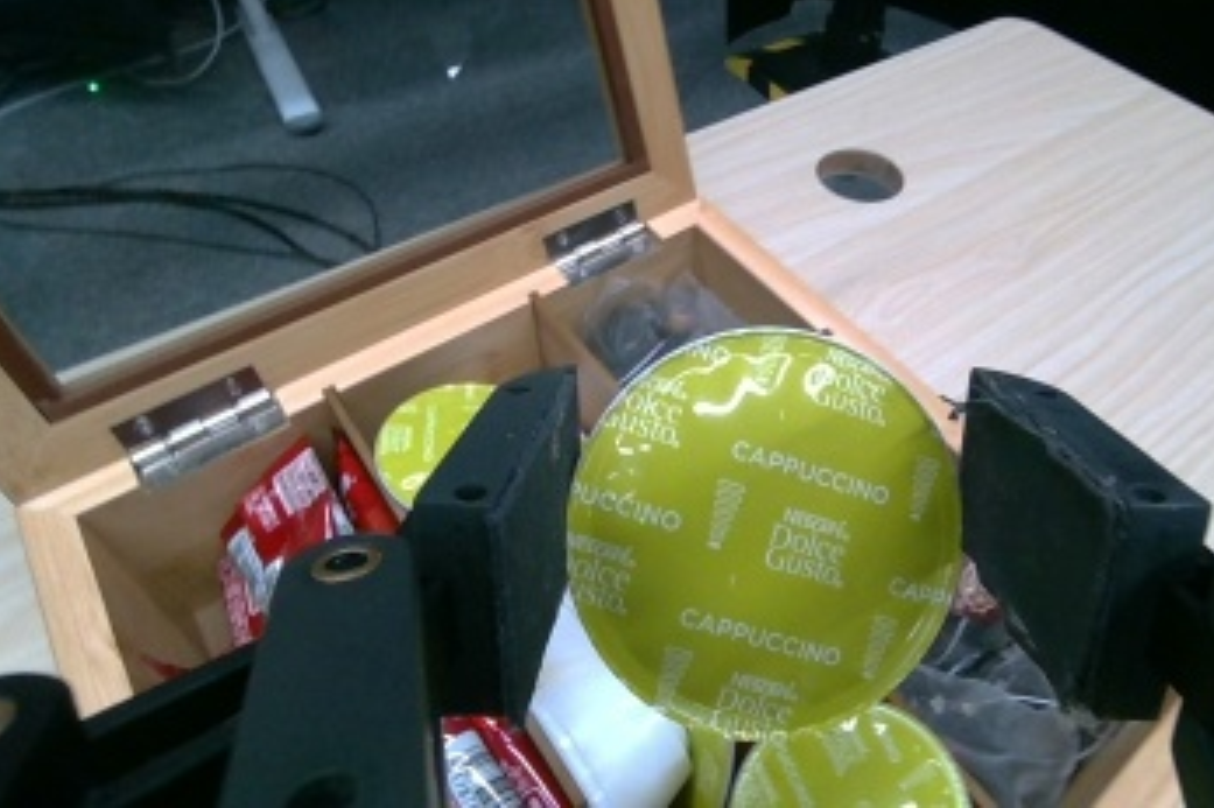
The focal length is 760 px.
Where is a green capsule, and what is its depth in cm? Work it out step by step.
Position in the image: (764, 526)
Edge pixels: (764, 327), (764, 736)
Size in pixels = 736 - 327 = 409 px
True size ≈ 4.7 cm
Depth = focal length × true size / size in pixels = 760 × 4.7 / 409 = 8.7 cm
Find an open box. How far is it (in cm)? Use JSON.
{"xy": [71, 582], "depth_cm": 18.7}
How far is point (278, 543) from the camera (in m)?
0.197
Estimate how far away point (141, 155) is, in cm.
143.4
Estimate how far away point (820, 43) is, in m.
1.681
